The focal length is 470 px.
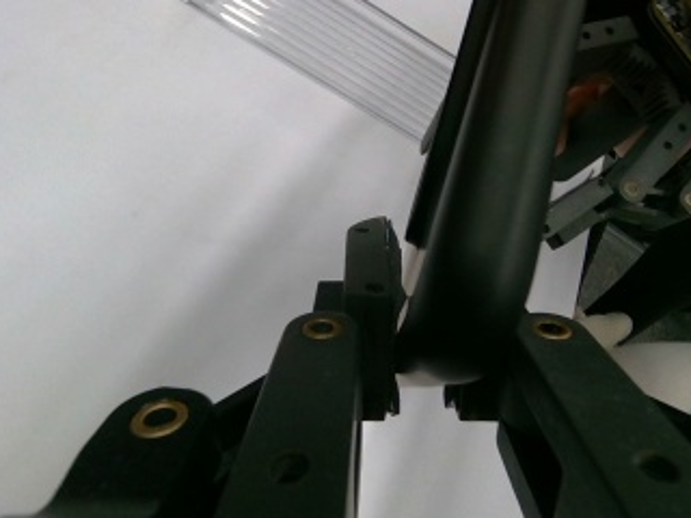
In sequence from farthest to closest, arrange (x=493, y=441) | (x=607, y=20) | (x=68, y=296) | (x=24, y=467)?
1. (x=493, y=441)
2. (x=68, y=296)
3. (x=24, y=467)
4. (x=607, y=20)

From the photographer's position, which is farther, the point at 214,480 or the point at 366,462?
the point at 366,462

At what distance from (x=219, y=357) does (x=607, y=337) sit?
0.343m

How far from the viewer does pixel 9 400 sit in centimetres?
20.3

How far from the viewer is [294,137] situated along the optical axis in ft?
1.010

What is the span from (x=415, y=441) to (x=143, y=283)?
0.526 feet

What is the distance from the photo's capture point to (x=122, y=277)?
0.782 ft

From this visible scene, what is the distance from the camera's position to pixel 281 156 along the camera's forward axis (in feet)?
0.978

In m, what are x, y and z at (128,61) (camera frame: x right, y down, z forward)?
(-0.132, -0.121, 0.296)

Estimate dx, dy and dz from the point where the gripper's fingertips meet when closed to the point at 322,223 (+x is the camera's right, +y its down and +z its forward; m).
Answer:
(-0.031, -0.024, 0.175)

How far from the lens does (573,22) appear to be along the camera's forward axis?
70mm

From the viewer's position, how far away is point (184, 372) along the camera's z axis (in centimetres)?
22.7

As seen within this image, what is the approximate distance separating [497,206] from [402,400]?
20.2 centimetres

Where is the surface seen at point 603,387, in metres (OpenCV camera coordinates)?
(0.035, 0.017, 0.061)

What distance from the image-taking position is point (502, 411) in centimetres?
8.3

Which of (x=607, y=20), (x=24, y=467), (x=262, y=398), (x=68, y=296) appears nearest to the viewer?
(x=262, y=398)

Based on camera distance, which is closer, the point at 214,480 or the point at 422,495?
the point at 214,480

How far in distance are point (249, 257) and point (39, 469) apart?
0.422ft

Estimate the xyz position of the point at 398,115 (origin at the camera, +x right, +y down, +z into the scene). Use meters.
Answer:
(0.039, -0.106, 0.343)

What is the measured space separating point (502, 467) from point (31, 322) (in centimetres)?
24.4

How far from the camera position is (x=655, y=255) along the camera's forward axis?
17.50 inches

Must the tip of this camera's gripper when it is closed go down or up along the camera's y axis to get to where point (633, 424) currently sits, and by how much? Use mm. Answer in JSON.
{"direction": "down", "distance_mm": 18}

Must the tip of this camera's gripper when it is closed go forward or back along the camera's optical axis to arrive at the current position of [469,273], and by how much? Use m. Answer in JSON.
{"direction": "back", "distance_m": 0.043}

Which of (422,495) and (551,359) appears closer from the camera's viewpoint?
(551,359)

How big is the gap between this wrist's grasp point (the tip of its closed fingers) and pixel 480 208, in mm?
45

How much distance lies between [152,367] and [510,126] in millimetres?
206

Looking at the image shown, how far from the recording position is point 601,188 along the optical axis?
152 mm
